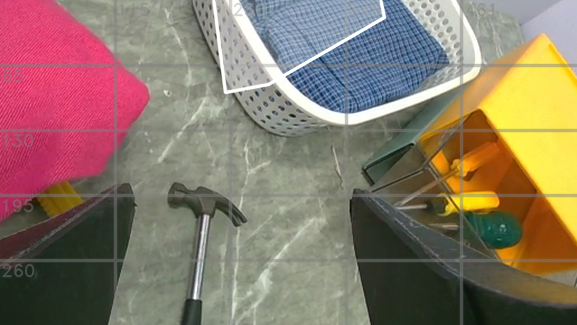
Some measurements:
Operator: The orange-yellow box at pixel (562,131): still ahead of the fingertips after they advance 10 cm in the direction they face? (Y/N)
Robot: Y
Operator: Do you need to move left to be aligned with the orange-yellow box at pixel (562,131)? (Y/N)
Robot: N
